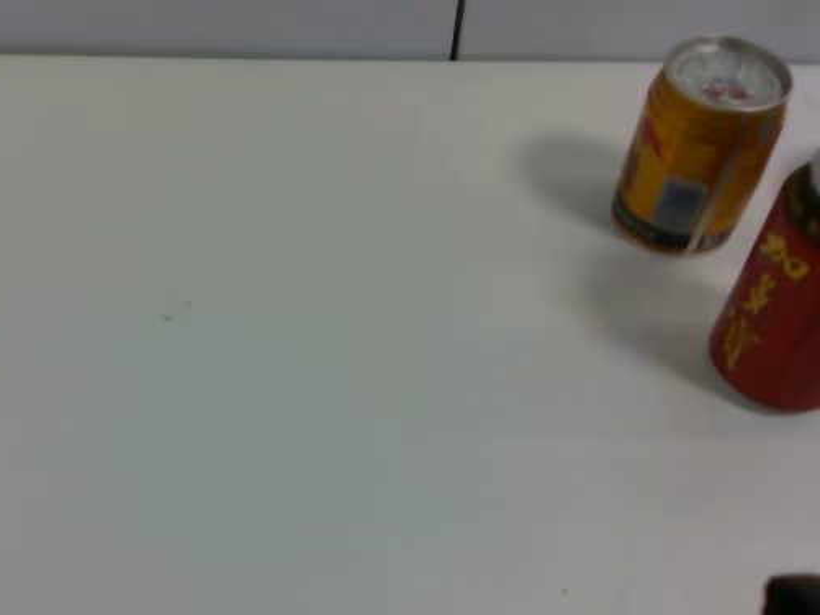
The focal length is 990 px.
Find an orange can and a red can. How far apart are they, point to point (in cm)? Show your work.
Orange can: at (698, 148), depth ≈ 45.4 cm
Red can: at (771, 311), depth ≈ 40.3 cm
Offset across the image ≈ 7.8 cm
Depth offset = 45.4 - 40.3 = 5.1 cm
Distance = √(offset across the image² + depth offset²) = √(7.8² + 5.1²) = 9.3 cm
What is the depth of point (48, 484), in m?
0.40
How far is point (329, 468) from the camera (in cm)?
40.9
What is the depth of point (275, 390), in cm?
43.6
